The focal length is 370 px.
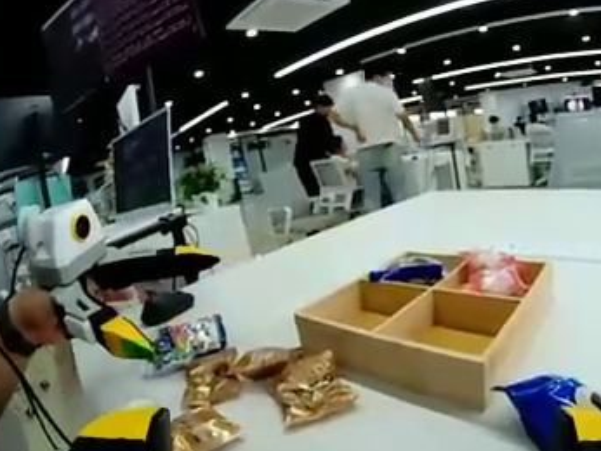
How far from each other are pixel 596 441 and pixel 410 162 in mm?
3410

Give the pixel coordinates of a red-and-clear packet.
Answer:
(494, 273)

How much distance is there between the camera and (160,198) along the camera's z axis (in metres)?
0.837

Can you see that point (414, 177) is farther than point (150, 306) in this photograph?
Yes

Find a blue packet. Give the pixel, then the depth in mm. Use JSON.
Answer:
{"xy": [407, 273], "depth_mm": 395}

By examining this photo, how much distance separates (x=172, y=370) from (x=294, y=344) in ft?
0.486

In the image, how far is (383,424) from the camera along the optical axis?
239mm

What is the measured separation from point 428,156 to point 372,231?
3040 millimetres

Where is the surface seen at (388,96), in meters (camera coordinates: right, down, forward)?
(0.754, -1.176, 3.086)

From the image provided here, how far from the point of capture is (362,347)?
29.9 centimetres

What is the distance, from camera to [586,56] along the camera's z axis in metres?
4.289

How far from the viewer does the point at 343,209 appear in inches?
142.70

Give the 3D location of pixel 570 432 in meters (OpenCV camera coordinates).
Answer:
(0.071, 0.057, 0.067)

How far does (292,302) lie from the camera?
1.714ft

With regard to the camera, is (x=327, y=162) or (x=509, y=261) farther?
(x=327, y=162)

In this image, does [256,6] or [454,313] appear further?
[256,6]

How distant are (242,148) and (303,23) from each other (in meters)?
2.337

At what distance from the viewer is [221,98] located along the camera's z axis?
5.563 m

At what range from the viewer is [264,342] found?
1.367 feet
